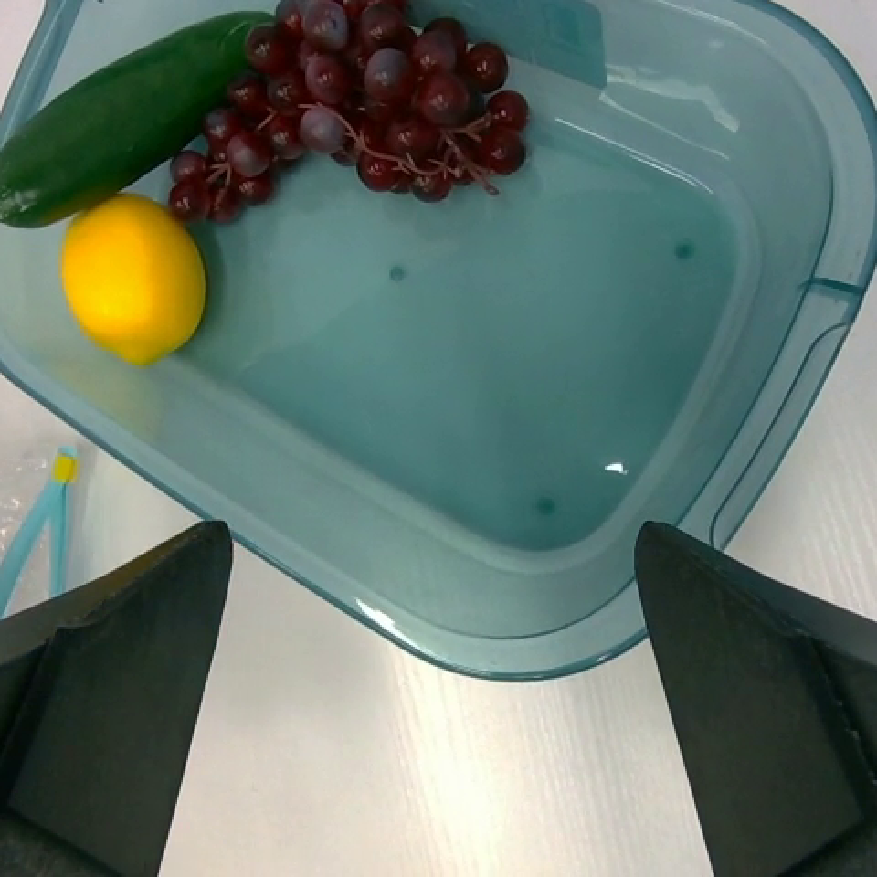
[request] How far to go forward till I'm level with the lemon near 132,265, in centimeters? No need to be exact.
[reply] Roughly 20 cm.
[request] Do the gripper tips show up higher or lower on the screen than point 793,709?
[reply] In the photo, the gripper tips appear higher than point 793,709.
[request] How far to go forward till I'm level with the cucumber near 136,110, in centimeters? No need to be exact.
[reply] Roughly 25 cm.
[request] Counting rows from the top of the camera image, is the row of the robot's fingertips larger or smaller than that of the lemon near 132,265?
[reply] The row number is larger for the robot's fingertips.
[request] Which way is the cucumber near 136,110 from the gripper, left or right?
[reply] Left, that's it.
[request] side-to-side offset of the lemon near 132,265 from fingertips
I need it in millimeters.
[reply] Approximately 142 mm to the left.
